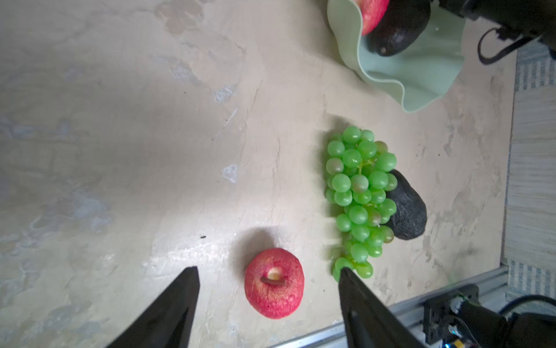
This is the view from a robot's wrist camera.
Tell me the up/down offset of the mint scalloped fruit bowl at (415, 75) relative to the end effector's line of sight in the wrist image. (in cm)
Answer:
Up 7.5 centimetres
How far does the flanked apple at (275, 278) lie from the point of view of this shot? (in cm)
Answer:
Approx. 17.7 centimetres
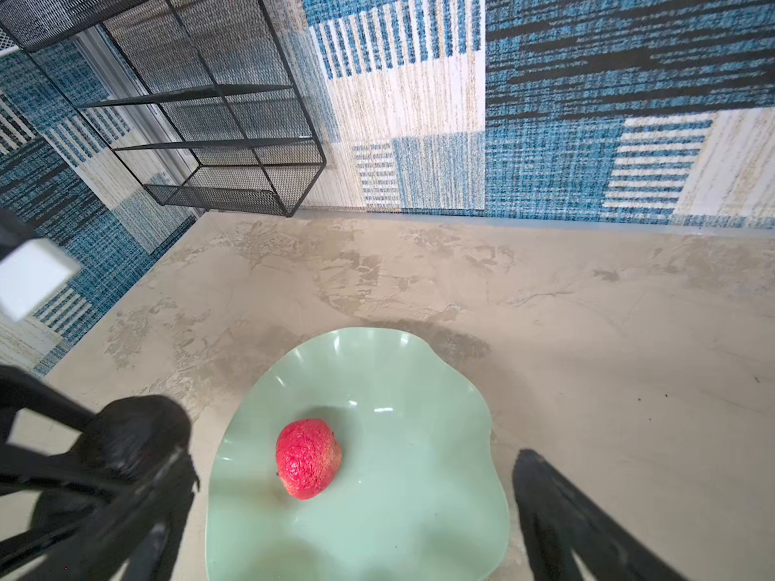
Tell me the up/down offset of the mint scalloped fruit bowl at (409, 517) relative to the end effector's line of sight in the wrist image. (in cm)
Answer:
Down 18.1 centimetres
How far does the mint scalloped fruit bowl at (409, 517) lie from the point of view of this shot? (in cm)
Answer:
Approx. 25.8 centimetres
